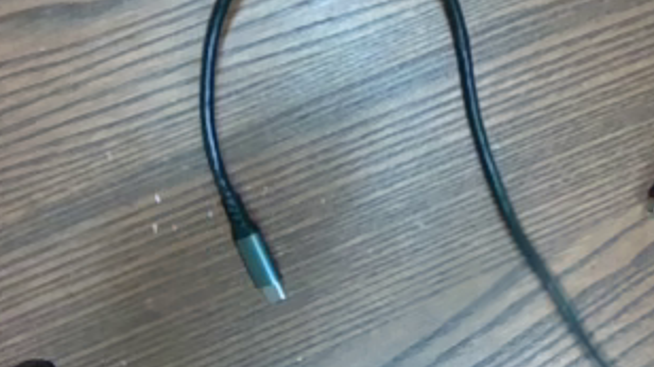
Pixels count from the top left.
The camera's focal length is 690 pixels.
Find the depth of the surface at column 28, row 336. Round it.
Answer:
27 cm
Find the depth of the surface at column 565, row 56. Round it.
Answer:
26 cm
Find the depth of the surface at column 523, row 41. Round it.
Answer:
26 cm
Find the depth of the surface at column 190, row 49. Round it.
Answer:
26 cm
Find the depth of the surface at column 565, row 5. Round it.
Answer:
26 cm
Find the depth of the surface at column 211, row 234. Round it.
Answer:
26 cm
